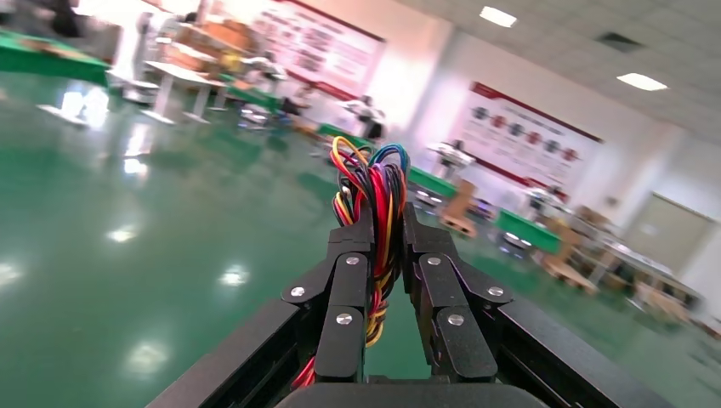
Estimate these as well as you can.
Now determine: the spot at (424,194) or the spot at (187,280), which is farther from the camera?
spot at (424,194)
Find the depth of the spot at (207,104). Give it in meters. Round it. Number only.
6.3
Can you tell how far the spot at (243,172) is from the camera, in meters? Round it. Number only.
4.1
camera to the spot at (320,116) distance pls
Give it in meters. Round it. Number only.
7.4
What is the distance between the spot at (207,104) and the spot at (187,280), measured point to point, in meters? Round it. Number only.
5.0
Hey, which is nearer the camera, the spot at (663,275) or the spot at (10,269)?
spot at (10,269)
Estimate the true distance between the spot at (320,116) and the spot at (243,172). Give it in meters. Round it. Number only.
3.7
